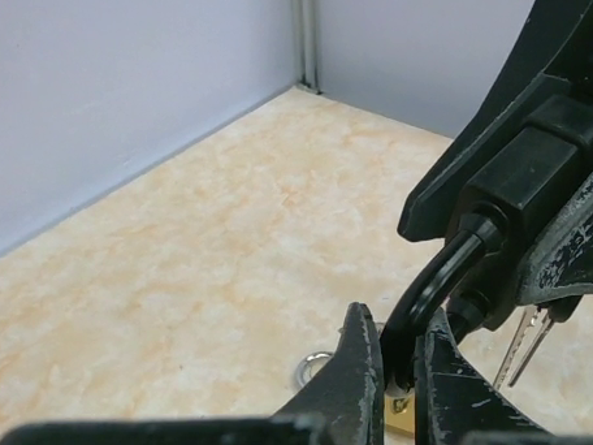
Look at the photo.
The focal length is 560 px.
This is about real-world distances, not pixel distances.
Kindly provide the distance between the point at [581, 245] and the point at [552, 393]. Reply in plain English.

Straight line: 34.5cm.

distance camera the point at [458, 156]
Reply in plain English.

The depth is 15.4cm.

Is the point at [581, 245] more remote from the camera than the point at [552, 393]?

no

